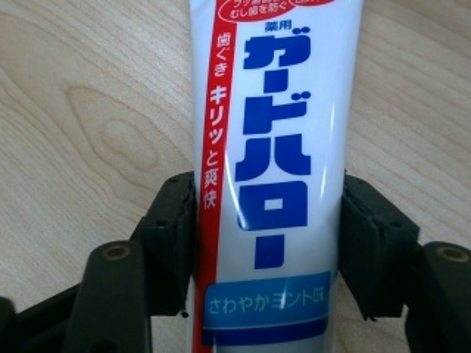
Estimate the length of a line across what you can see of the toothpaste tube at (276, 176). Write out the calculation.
True size ≈ 3.6 cm
Edges: (197, 176), (342, 176)
Size in pixels = 342 − 197 = 145 px
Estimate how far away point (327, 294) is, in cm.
6.9
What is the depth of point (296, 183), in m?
0.083
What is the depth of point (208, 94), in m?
0.095
